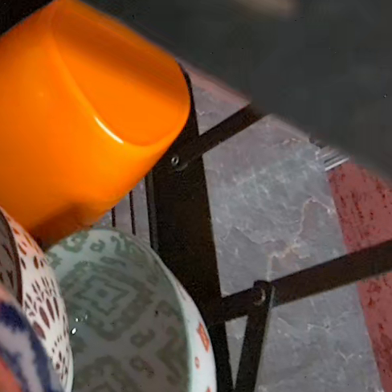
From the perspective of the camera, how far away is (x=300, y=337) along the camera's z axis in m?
0.483

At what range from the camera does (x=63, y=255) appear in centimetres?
25.2

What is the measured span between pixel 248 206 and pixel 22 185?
27.1 cm

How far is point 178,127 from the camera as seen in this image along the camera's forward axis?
0.912 ft

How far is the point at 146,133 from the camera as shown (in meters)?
0.259

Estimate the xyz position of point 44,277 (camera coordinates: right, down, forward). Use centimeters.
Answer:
(-5.1, 2.6, 17.6)

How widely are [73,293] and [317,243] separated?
34.4 centimetres

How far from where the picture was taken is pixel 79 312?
0.271 m

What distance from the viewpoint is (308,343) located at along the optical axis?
0.488m

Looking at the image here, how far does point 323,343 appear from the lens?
0.503 meters

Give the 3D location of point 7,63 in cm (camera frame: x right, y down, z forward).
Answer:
(-8.9, -5.9, 24.2)

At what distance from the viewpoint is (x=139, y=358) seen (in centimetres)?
26.1

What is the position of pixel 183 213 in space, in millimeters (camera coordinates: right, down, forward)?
(-11, 10, 342)

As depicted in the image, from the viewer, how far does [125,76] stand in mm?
262
